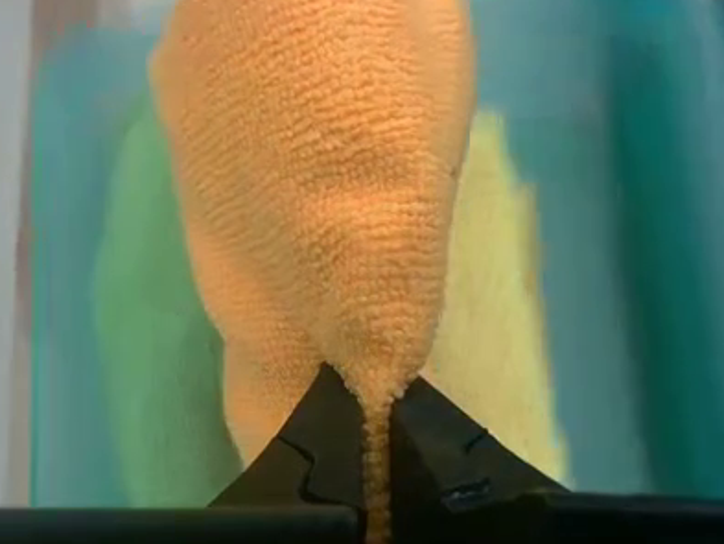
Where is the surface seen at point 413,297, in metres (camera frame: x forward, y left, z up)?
(0.098, -0.008, -0.004)

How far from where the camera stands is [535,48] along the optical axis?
0.253 metres

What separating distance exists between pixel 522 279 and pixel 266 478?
13.9 cm

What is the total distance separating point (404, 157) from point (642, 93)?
181 millimetres

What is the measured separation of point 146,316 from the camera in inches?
8.68

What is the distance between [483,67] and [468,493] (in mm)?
220

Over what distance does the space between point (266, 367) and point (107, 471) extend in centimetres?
13.0

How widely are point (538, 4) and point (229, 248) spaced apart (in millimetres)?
203

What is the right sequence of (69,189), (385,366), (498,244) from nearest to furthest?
(385,366) < (498,244) < (69,189)

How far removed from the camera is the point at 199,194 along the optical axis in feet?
0.388

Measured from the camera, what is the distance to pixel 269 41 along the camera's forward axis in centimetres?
10.5

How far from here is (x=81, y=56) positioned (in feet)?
0.808

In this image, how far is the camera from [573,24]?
25.6 centimetres

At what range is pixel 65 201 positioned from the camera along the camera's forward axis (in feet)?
0.755

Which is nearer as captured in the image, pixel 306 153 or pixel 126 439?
pixel 306 153

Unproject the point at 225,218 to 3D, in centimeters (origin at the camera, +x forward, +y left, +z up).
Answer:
(11.5, 2.7, 1.0)

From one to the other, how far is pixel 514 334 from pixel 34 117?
0.209 metres

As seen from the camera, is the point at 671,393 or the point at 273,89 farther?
the point at 671,393

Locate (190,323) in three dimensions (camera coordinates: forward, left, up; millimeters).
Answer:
(220, 65, -20)

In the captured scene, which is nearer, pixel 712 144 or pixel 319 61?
pixel 319 61

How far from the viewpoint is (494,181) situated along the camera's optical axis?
0.637 feet

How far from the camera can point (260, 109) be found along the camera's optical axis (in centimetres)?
10.6

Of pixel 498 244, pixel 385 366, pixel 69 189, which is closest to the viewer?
pixel 385 366
